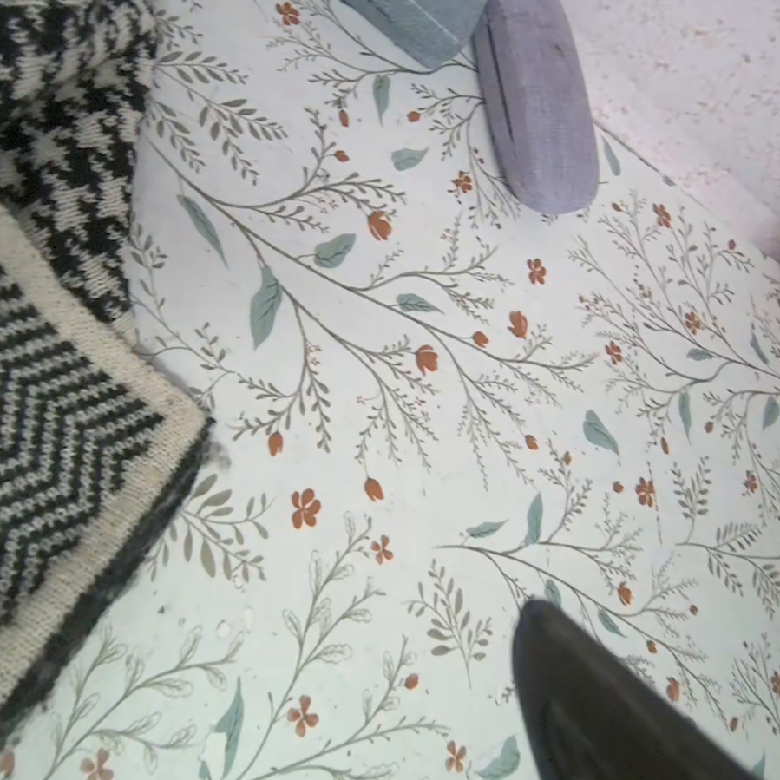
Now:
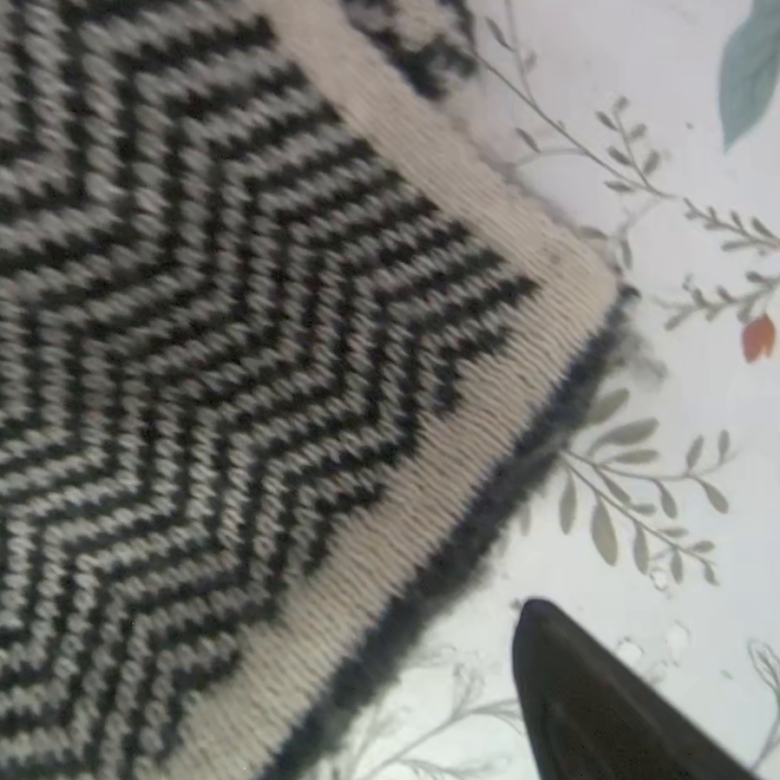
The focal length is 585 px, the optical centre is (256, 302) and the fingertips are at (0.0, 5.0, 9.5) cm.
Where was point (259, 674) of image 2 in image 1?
out of view
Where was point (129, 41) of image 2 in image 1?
out of view
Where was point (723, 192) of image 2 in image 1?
[255, 370]
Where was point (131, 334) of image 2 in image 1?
out of view
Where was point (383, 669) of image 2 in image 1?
[76, 637]
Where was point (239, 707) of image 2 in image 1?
out of view
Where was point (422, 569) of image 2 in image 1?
[99, 576]
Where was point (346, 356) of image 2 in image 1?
[59, 461]
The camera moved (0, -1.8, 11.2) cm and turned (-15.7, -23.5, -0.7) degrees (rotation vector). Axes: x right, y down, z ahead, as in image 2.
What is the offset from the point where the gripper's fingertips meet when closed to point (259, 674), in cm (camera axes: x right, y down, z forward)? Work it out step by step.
Same point in image 1: out of view, so can't triangulate
Estimated depth: about 11.7 cm
Right of the camera: about 0.1 cm
Down from the camera: about 7.0 cm
From the fingertips = (right, down, depth) - fingertips = (0.1, 7.0, 11.7) - (0.0, 5.0, 9.5) = (0.1, 2.0, 2.2) cm
If I closed now, would that point be between the fingertips? no
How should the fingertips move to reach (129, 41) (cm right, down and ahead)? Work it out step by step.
Same point in image 1: out of view, so can't triangulate
Estimated depth: about 10.7 cm
Right of the camera: about -2.3 cm
Down from the camera: about -4.5 cm
From the fingertips = (right, down, depth) - fingertips = (-2.3, -4.5, 10.7) - (0.0, 5.0, 9.5) = (-2.3, -9.5, 1.2) cm
If I closed now, would that point be between the fingertips? no
